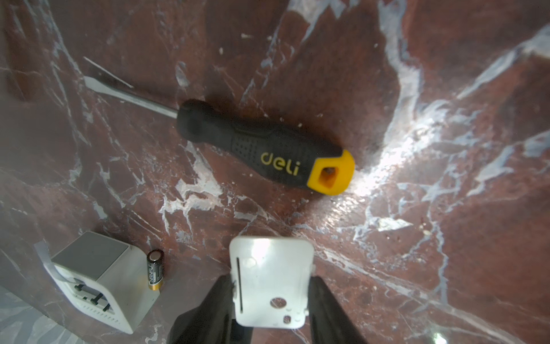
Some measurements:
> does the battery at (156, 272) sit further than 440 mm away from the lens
No.
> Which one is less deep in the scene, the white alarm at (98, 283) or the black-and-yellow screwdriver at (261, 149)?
The black-and-yellow screwdriver, by the look of it.
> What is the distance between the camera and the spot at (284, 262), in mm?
Estimated at 88 mm.
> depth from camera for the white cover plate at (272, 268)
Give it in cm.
The white cover plate at (272, 268) sits about 9 cm away.
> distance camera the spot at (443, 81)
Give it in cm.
Approximately 8 cm.
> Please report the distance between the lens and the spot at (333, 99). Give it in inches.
Looks like 4 in.
